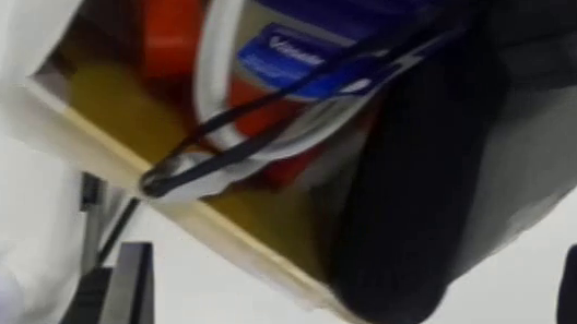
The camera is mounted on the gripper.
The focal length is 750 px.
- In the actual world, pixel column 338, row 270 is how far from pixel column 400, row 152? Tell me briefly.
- About 0.049 m.
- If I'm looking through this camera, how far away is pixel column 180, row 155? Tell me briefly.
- Roughly 0.208 m from the viewpoint.
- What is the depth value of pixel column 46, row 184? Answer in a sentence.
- The depth is 0.337 m.
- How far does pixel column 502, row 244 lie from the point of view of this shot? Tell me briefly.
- About 0.298 m from the camera.
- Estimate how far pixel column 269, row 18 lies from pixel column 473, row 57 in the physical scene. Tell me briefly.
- Roughly 0.085 m in a straight line.
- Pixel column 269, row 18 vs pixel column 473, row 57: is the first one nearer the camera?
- yep
